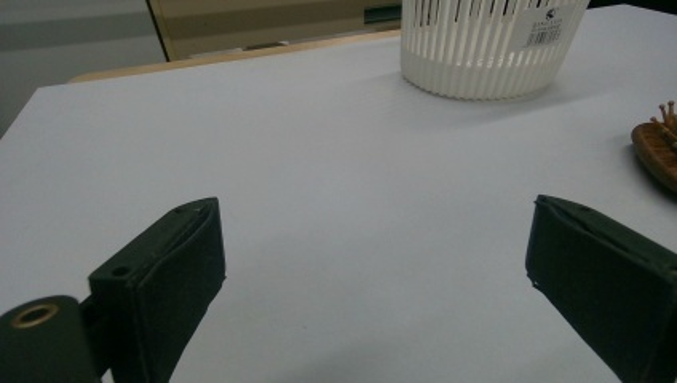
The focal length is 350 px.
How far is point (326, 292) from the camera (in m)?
0.155
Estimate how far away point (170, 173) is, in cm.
22.9
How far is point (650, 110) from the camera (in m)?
0.278
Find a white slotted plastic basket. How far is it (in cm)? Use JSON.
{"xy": [487, 43], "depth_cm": 26.2}
